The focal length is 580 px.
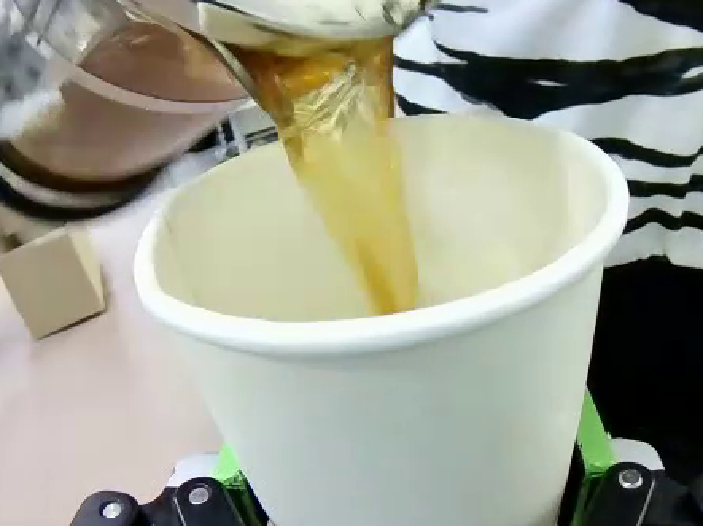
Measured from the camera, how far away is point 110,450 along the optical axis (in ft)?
1.156

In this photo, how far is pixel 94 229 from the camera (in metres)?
0.776

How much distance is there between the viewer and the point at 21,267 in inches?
19.05

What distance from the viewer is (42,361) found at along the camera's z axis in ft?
1.570

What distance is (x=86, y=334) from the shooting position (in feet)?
1.662

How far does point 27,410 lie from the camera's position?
41.2cm

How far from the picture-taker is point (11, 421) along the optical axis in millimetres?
402

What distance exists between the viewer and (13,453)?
365 mm

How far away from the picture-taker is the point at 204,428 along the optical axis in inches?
14.10
